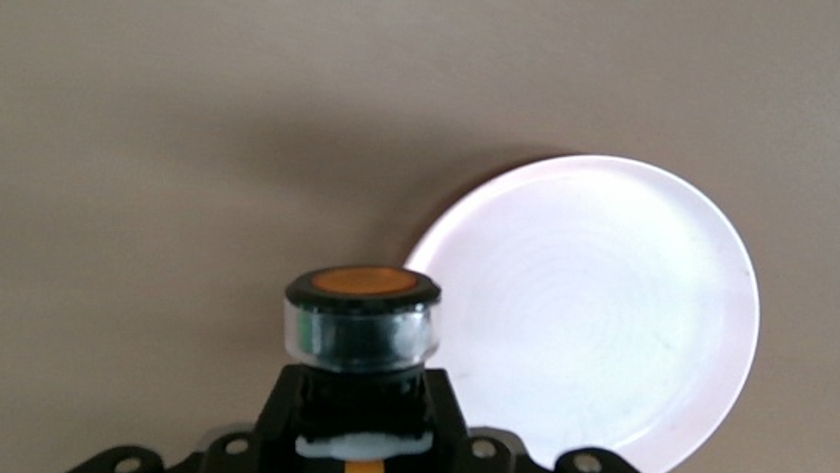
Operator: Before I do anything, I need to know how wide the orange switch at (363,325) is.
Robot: The orange switch at (363,325) is roughly 3 cm across.
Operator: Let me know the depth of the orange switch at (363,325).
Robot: Measured from the camera, the orange switch at (363,325) is 13 cm away.
